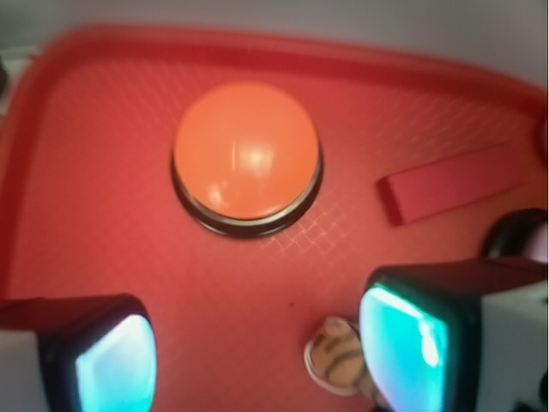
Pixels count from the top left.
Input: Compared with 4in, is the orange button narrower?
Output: yes
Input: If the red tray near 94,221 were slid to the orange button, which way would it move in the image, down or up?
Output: up
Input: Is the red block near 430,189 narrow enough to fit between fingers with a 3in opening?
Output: yes
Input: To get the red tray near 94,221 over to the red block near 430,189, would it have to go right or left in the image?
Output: right
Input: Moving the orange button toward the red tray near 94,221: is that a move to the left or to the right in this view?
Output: left
